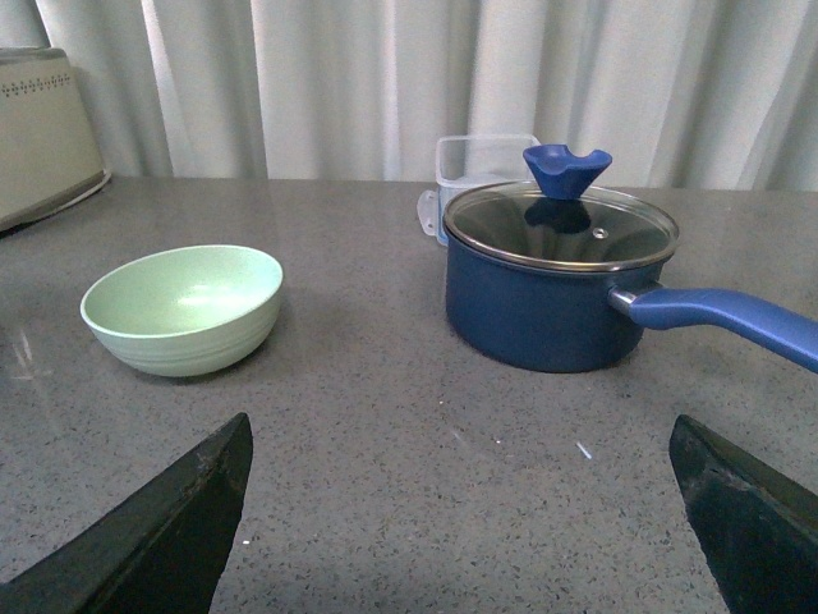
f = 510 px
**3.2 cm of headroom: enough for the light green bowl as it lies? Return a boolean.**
False

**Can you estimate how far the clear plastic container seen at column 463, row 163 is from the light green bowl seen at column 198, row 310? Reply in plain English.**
Somewhere around 46.7 cm.

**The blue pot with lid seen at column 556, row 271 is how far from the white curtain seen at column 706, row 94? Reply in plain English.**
roughly 59.0 cm

